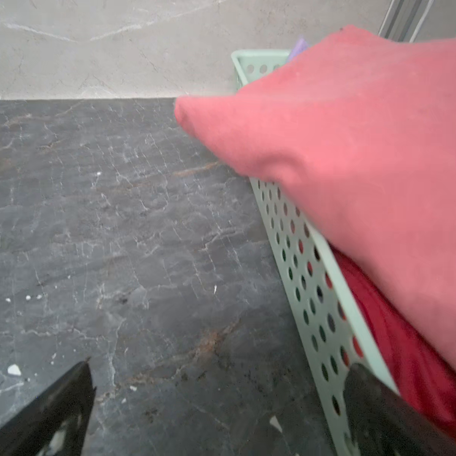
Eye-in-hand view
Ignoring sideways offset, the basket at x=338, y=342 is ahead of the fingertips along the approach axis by 2.2 centimetres.
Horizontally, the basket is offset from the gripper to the right.
